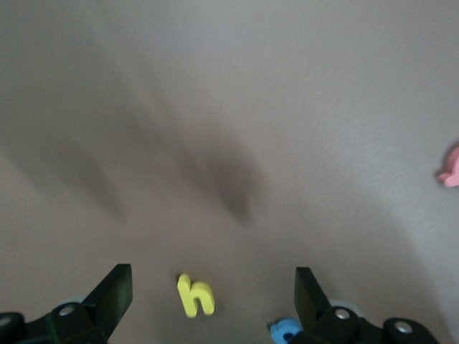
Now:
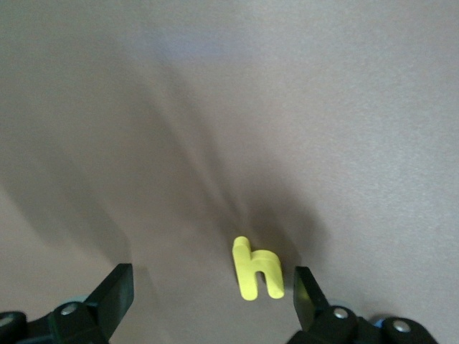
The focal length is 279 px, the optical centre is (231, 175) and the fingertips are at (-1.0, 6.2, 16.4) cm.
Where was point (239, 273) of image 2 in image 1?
[183, 299]
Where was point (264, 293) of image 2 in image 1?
[201, 312]
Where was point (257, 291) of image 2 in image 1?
[196, 311]
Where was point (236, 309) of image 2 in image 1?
[183, 324]
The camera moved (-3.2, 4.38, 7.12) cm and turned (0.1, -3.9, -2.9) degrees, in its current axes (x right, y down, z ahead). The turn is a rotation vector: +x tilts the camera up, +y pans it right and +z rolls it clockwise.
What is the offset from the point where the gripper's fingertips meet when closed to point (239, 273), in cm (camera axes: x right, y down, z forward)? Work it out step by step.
Same point in image 1: (183, 299)
Lens distortion: small
Corrected for the turn = (183, 299) rotated by (-0.1, 3.9, 2.9) degrees = (196, 296)
Parallax in x = 196 − 239 = -43 px
Pixels from centre = 196 − 231 = -35 px
Depth = (focal length × move right − pixels from centre × move ahead) / parallax = (279 × (-3.2) − (-35) × 7.12) / (-43) = (-892.8 − (-249.2)) / (-43) = -643.6 / (-43) = 15.0 cm
Right of the camera = (x − centre x) × depth / focal length = (239 − 231) × 15.0 / 279 = 0.4 cm
Down from the camera = (y − centre y) × depth / focal length = (273 − 175) × 15.0 / 279 = 5.3 cm
Offset = (right, down, depth) − fingertips = (0.4, 5.3, 15.0) − (-1.0, 6.2, 16.4) = (1.4, -0.9, -1.4) cm
Between the fingers? yes
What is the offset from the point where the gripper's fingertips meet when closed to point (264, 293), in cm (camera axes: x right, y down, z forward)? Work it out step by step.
Same point in image 1: (201, 312)
Lens distortion: small
Corrected for the turn = (201, 312) rotated by (-0.1, 3.9, 2.9) degrees = (213, 311)
Parallax in x = 213 − 264 = -51 px
Pixels from centre = 213 − 231 = -18 px
Depth = (focal length × move right − pixels from centre × move ahead) / parallax = (279 × (-3.2) − (-18) × 7.12) / (-51) = (-892.8 − (-128.16)) / (-51) = -764.64 / (-51) = 15.0 cm
Right of the camera = (x − centre x) × depth / focal length = (264 − 231) × 15.0 / 279 = 1.8 cm
Down from the camera = (y − centre y) × depth / focal length = (293 − 175) × 15.0 / 279 = 6.3 cm
Offset = (right, down, depth) − fingertips = (1.8, 6.3, 15.0) − (-1.0, 6.2, 16.4) = (2.8, 0.1, -1.4) cm
Between the fingers? maybe
